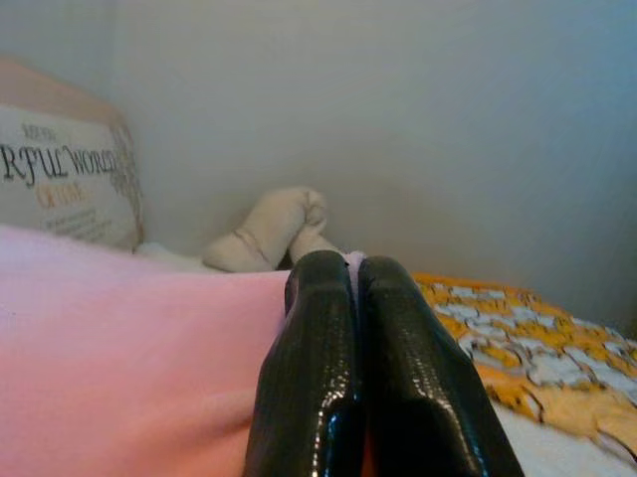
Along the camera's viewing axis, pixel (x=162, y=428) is 8 cm out.
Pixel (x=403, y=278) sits 8 cm from the camera.
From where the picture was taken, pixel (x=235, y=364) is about 9 cm away.
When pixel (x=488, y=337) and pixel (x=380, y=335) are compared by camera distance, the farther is pixel (x=488, y=337).
